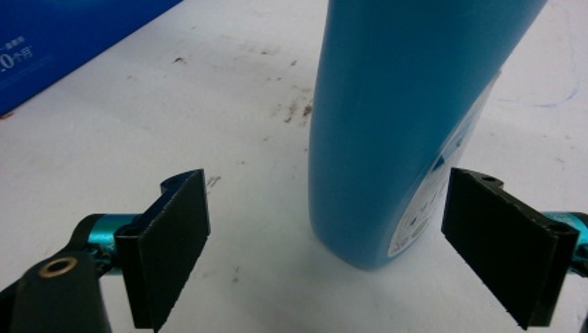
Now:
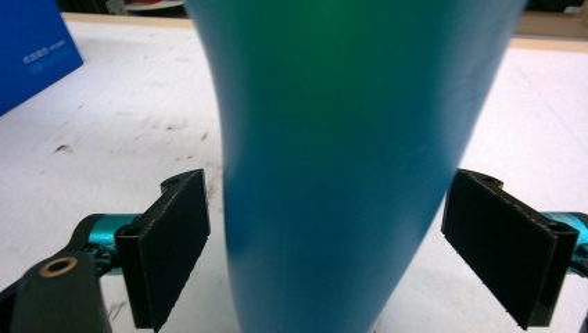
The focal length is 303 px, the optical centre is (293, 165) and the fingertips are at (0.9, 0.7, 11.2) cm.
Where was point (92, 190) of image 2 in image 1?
[200, 94]
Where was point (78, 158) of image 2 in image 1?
[190, 69]
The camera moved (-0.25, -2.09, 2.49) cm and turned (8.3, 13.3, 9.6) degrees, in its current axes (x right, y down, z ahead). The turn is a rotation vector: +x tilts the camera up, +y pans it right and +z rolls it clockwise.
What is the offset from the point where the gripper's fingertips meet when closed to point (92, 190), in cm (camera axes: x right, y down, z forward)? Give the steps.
Match in image 1: (200, 94)
Lens distortion: small
Without the rotation = (200, 94) rotated by (-8.3, -13.3, -9.6) degrees = (110, 158)
Parallax in y = 158 - 190 = -32 px
Pixels from centre = 158 - 165 = -7 px
Depth = (focal length * move down - pixels from centre * move ahead) / parallax = (303 * (-2.09) - (-7) * 2.49) / (-32) = (-633.27 - (-17.43)) / (-32) = -615.84 / (-32) = 19.2 cm
Right of the camera ≈ -12.9 cm
Down from the camera ≈ 1.6 cm
Offset = (right, down, depth) - fingertips = (-12.9, 1.6, 19.2) - (0.9, 0.7, 11.2) = (-13.8, 0.9, 8.0) cm
Is that point where the fingertips would close? no
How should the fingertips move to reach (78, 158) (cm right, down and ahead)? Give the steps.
Match in image 1: (190, 69)
Lens distortion: small
Without the rotation = (190, 69) rotated by (-8.3, -13.3, -9.6) degrees = (96, 133)
Parallax in y = 133 - 158 = -25 px
Pixels from centre = 133 - 165 = -32 px
Depth = (focal length * move down - pixels from centre * move ahead) / parallax = (303 * (-2.09) - (-32) * 2.49) / (-25) = (-633.27 - (-79.68)) / (-25) = -553.59 / (-25) = 22.1 cm
Right of the camera ≈ -15.9 cm
Down from the camera ≈ -0.5 cm
Offset = (right, down, depth) - fingertips = (-15.9, -0.5, 22.1) - (0.9, 0.7, 11.2) = (-16.8, -1.2, 10.9) cm
Is that point where the fingertips would close? no
